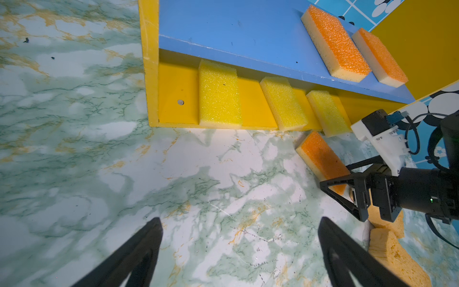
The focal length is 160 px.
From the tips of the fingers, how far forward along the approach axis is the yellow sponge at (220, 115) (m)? About 0.18 m.
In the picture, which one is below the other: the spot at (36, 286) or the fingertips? In the picture, the spot at (36, 286) is below the fingertips.
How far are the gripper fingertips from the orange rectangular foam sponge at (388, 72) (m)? About 0.36 m from the orange rectangular foam sponge at (388, 72).
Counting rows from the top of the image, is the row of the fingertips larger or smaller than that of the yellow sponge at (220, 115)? The row number is larger for the fingertips.
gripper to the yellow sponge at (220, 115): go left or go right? For the yellow sponge at (220, 115), it's left.
